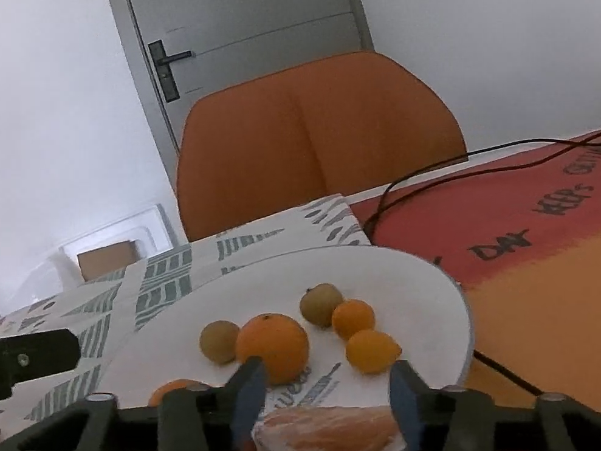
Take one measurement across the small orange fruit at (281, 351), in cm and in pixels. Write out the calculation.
Physical size ≈ 4.0 cm
Edge pixels: (244, 326), (304, 367)
Size in the image = √((304 - 244)² + (367 - 326)²) = 73 px
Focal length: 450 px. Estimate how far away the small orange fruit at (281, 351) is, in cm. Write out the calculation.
Distance = focal length × physical size / size in the image = 450 × 4.0 / 73 = 24.7 cm
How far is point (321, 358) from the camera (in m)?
0.26
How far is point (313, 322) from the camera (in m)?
0.28
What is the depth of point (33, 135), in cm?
144.1
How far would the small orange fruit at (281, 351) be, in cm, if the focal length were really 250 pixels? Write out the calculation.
Distance = focal length × physical size / size in the image = 250 × 4.0 / 73 = 13.7 cm
